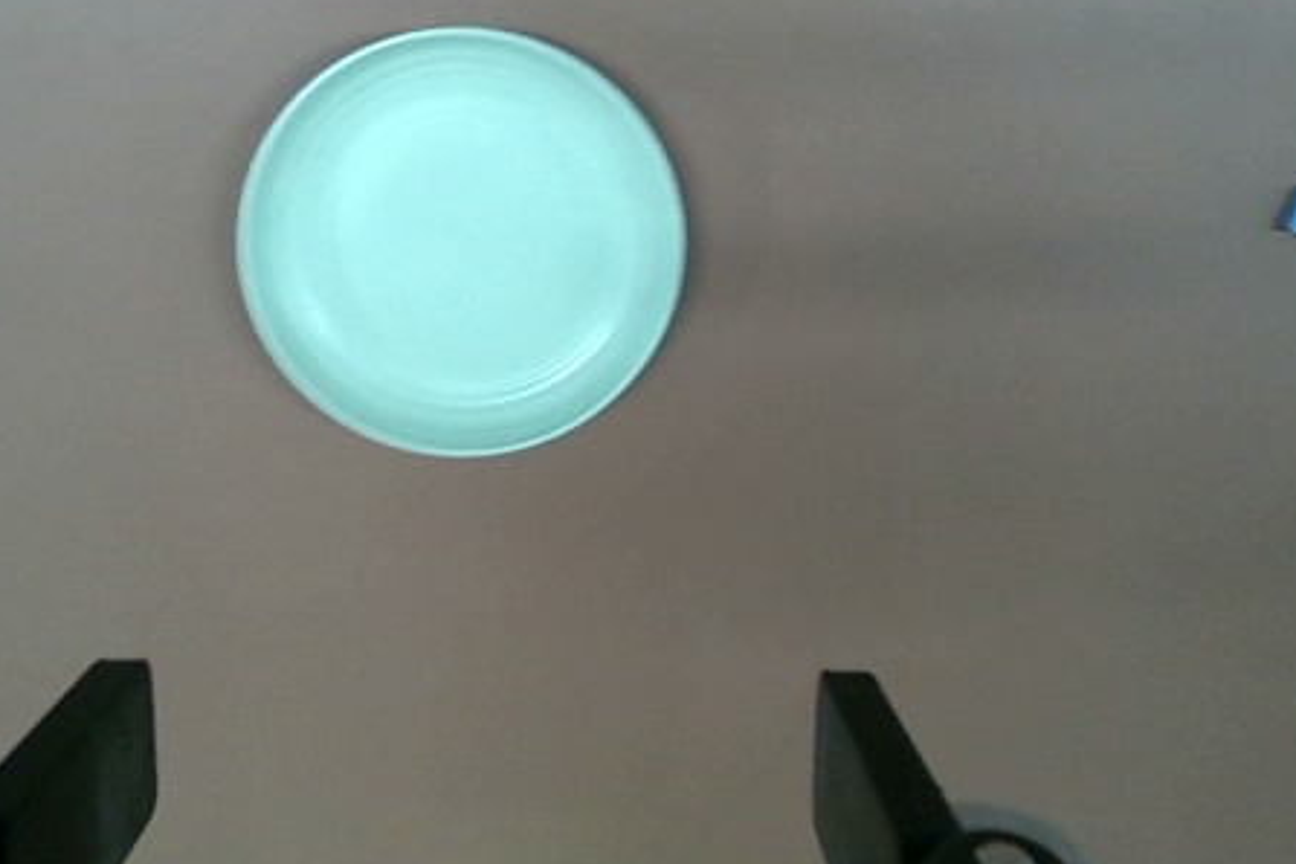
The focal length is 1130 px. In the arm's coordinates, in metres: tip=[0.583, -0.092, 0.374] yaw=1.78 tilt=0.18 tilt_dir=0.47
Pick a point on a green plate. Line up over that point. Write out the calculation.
Green plate: pixel (465, 216)
Going straight down, the gripper lands at: (499, 225)
Offset right in the picture ~ -0.015 m
Offset up in the picture ~ 0.005 m
Picture right, in the arm's axes = (cos(yaw), sin(yaw)) = (cos(1.78), sin(1.78)) = (-0.208, 0.978)
Picture up, in the arm's axes = (-sin(yaw), cos(yaw)) = (-0.978, -0.208)
Move = offset right * picture right + offset up * picture up = -0.015 * (-0.208, 0.978) + 0.005 * (-0.978, -0.208) = (-0.002, -0.016) m
New position = tip + move = (0.583, -0.092) + (-0.002, -0.016) = (0.581, -0.108) m
Distance to move = sqrt((-0.002)**2 + (-0.016)**2) = 0.016 m
Lined up before the move (within 0.02 m)? 0.016 < 0.02, so yes
